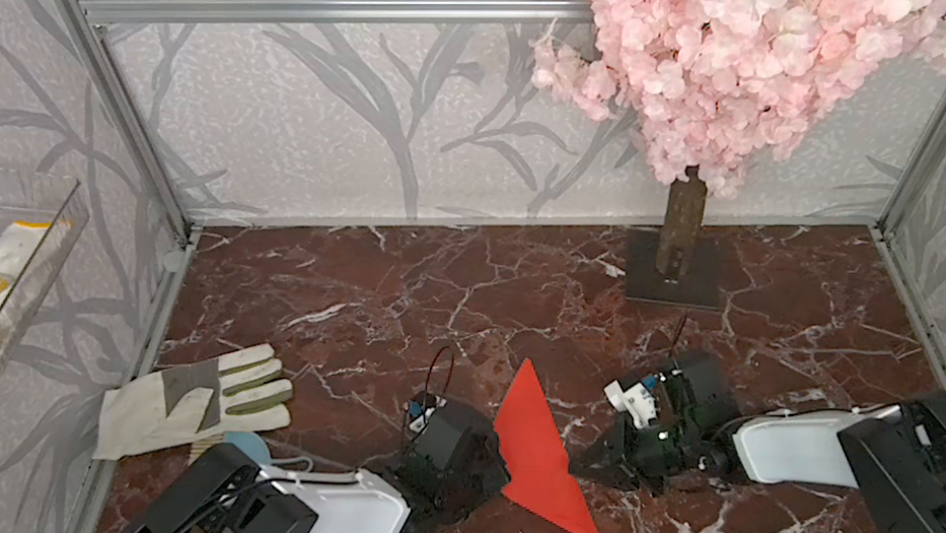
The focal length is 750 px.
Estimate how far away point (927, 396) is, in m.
0.561
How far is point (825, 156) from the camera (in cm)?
118.9
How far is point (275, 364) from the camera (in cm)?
104.7
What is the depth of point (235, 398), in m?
1.010
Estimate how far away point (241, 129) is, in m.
1.135
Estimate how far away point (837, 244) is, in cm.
121.2
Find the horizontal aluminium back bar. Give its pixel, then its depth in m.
(106, 8), 0.954 m
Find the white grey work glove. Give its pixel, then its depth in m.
(244, 391), 1.019 m
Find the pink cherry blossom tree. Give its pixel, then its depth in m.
(741, 0), 0.610 m
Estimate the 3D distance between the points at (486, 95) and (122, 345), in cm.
65.6
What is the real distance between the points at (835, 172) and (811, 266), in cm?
16.3
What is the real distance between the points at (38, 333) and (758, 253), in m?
1.029
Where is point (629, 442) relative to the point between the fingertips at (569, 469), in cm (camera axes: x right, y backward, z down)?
6.3, 6.6, -4.8
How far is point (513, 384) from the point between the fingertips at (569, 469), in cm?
15.5
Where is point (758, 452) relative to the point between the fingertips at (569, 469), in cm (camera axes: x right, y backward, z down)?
15.7, 22.7, -7.1
